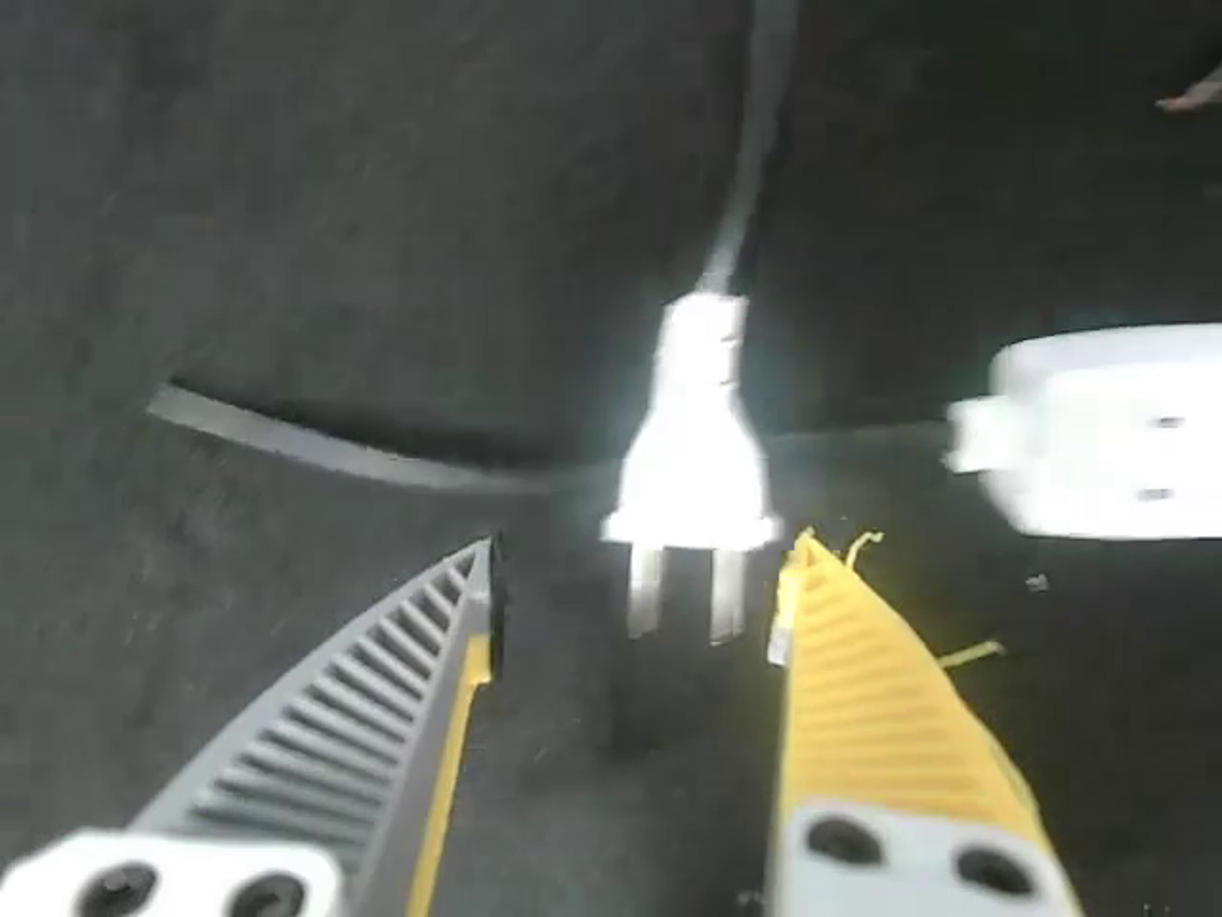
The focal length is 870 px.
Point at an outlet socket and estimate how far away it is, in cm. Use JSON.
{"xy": [1117, 455], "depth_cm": 13.4}
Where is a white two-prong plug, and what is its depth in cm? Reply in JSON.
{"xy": [692, 461], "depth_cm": 14.3}
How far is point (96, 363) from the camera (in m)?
0.14
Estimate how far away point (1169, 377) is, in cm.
12.9
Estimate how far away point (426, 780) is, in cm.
9.3
